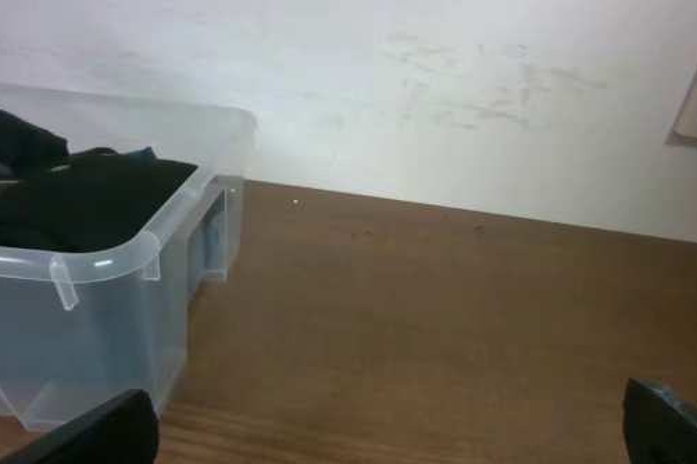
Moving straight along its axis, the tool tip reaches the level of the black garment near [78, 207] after 18 centimeters.
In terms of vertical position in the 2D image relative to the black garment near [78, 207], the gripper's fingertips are further down.
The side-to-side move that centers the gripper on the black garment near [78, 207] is 17 centimeters to the left.
